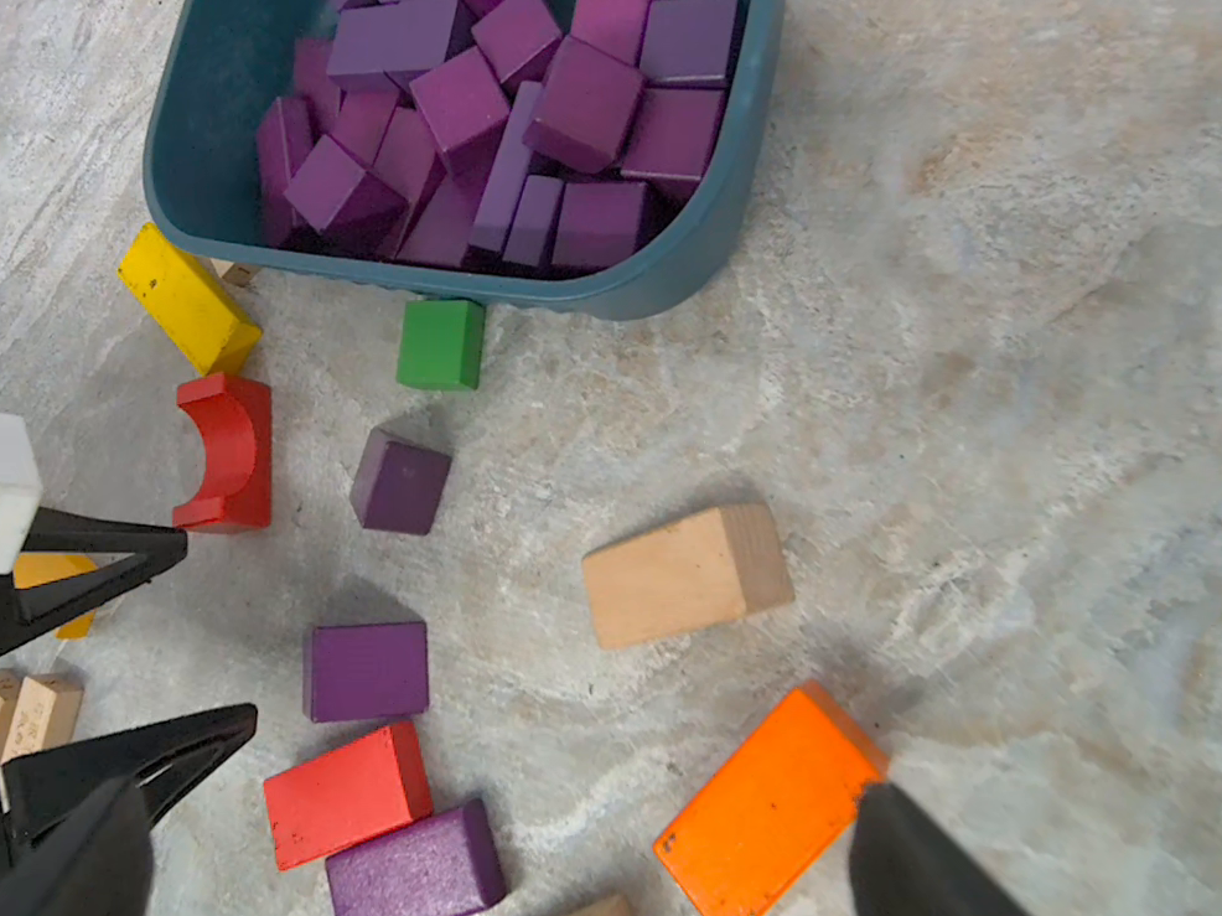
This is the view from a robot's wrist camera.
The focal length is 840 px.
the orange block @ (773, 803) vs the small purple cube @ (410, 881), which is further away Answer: the small purple cube
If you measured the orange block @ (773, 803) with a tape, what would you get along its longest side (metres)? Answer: 0.065 metres
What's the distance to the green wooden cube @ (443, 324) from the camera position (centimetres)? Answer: 33.0 centimetres
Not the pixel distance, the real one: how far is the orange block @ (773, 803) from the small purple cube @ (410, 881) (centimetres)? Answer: 13.1 centimetres
